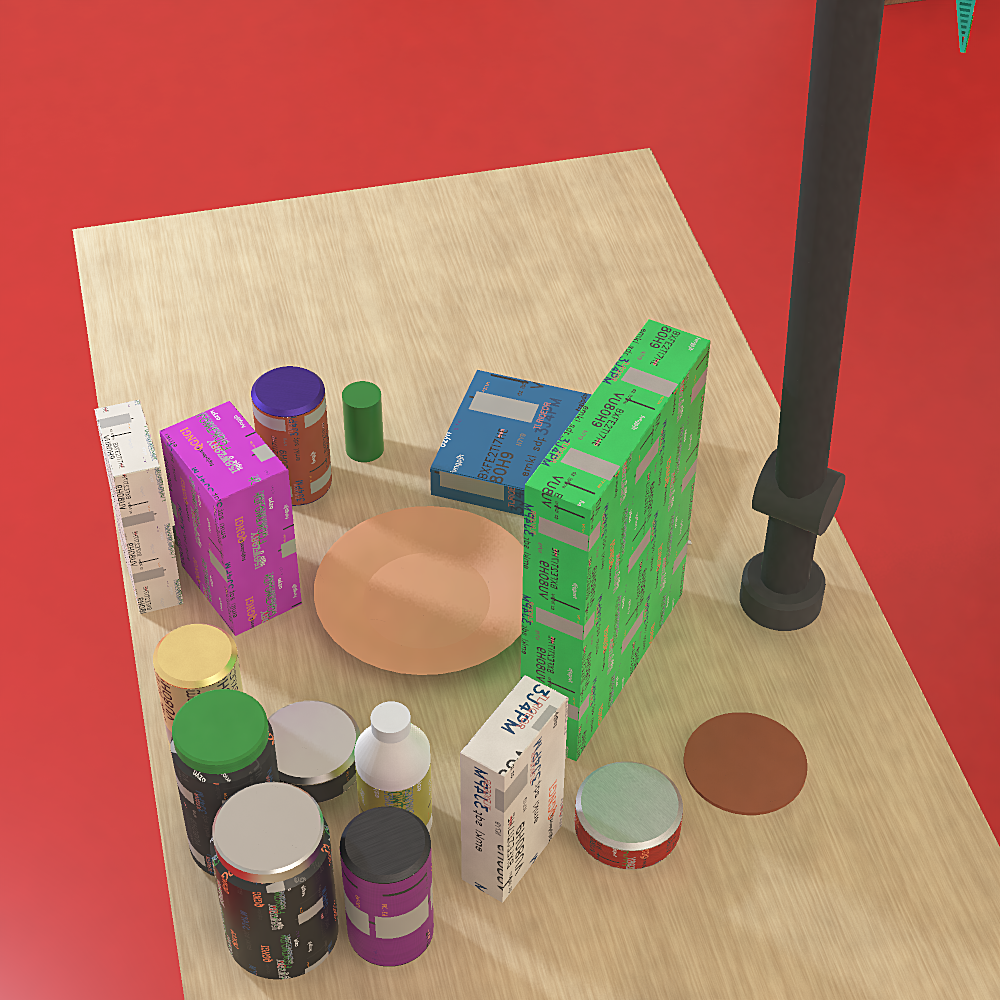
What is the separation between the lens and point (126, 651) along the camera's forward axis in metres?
2.562

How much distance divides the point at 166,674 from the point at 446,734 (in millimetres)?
250

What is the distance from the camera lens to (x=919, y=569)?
267.3 cm

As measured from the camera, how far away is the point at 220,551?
5.307 feet

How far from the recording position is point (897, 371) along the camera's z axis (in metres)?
2.954

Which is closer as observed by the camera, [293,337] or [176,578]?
[176,578]

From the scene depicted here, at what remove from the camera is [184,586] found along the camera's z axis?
173.0cm

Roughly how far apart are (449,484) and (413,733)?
14.63 inches

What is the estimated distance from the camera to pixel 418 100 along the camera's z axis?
3.444 metres

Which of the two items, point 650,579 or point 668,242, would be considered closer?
point 650,579

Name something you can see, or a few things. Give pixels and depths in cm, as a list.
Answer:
- can (315, 747): 156.4 cm
- cylinder (363, 421): 180.2 cm

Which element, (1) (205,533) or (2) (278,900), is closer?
(2) (278,900)

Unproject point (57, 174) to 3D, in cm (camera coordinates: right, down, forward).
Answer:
(-75.0, -55.2, 328.5)

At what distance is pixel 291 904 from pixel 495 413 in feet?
1.981

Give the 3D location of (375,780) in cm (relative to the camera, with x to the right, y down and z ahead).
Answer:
(-9.5, 21.3, 147.4)

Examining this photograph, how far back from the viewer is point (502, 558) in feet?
5.702

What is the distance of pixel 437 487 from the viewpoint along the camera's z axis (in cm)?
180.1

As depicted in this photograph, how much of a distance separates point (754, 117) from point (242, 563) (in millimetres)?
2035
